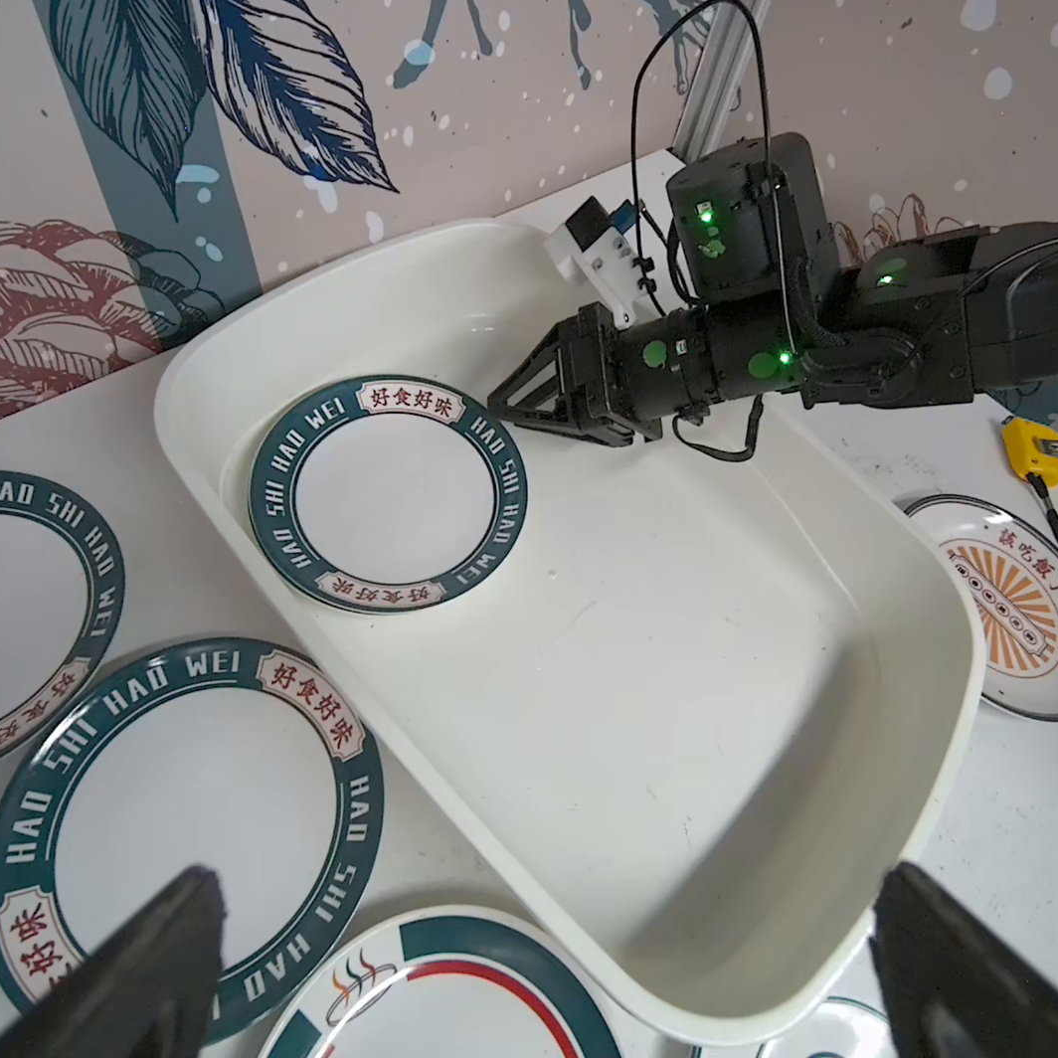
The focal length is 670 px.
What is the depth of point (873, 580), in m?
0.459
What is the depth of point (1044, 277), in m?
0.280
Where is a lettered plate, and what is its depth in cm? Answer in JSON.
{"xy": [209, 763], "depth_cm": 35.9}
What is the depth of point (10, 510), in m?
0.406
